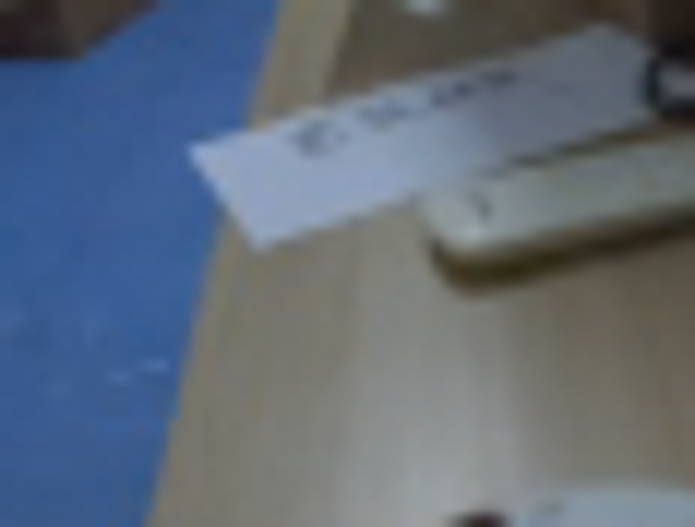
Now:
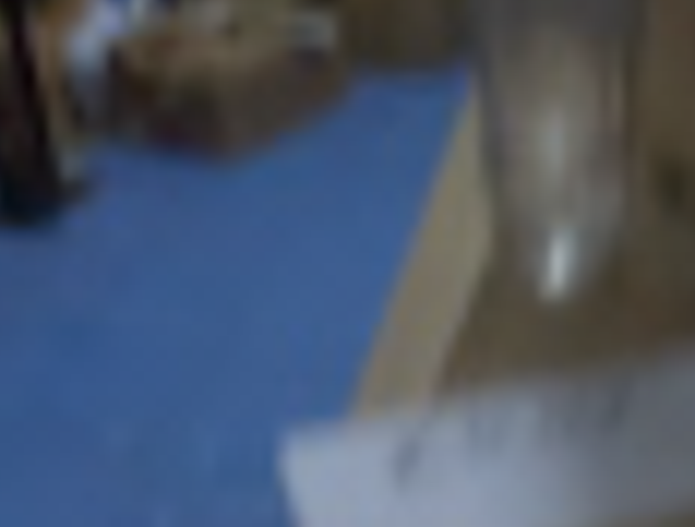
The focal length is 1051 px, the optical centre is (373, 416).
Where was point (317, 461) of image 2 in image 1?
[226, 151]
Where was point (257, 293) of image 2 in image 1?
[119, 171]
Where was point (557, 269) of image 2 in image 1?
out of view
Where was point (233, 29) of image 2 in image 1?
out of view
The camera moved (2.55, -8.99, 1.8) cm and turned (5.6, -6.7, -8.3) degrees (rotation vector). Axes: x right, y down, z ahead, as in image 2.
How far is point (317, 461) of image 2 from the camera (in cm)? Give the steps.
In image 1: (226, 151)
Lens distortion: too large to triangulate
Estimated depth ≈ 42.6 cm
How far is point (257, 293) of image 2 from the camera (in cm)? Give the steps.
In image 1: (119, 171)
Lens distortion: too large to triangulate
Estimated depth ≈ 203.7 cm
